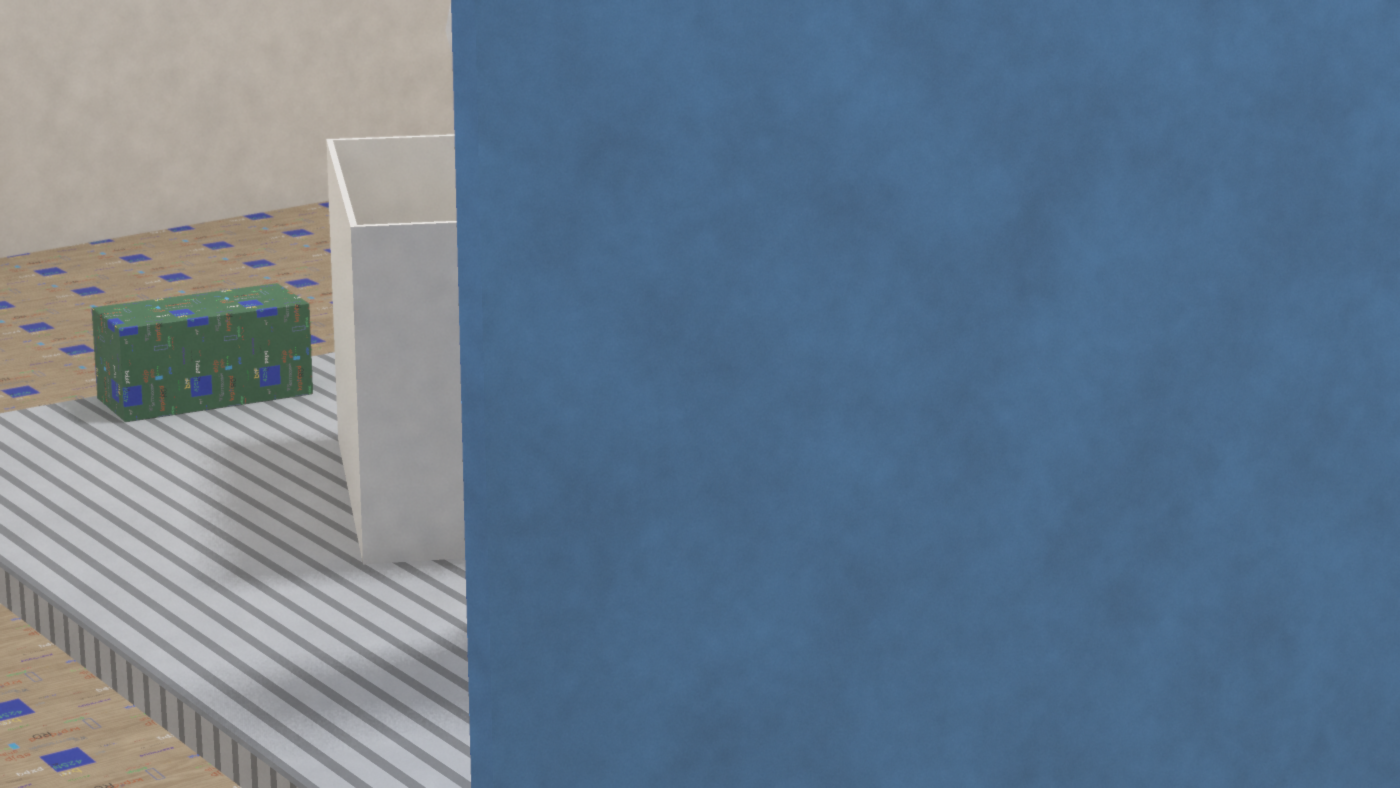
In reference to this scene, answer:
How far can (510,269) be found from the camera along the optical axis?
4.085 ft

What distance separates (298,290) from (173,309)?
3.165 meters

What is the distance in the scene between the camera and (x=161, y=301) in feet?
7.059

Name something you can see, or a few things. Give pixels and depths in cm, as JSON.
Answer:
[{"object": "box", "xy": [202, 351], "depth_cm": 211.7}]

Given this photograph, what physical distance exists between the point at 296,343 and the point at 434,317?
395 mm

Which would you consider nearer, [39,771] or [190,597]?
[190,597]

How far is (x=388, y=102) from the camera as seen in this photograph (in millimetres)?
5999

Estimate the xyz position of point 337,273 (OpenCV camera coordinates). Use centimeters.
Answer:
(-24.6, -8.2, 194.6)

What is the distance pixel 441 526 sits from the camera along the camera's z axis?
1.822 m

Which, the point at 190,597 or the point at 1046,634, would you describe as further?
the point at 190,597

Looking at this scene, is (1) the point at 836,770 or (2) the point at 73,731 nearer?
(1) the point at 836,770

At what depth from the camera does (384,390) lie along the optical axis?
1.789 metres

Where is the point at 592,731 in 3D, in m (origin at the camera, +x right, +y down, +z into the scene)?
(-0.050, 0.157, 1.334)

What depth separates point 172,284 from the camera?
531.4 cm

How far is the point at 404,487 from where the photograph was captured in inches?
71.27

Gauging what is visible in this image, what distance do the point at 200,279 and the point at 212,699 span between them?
12.507ft

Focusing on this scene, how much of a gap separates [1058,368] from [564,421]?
298mm

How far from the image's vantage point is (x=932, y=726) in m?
1.463
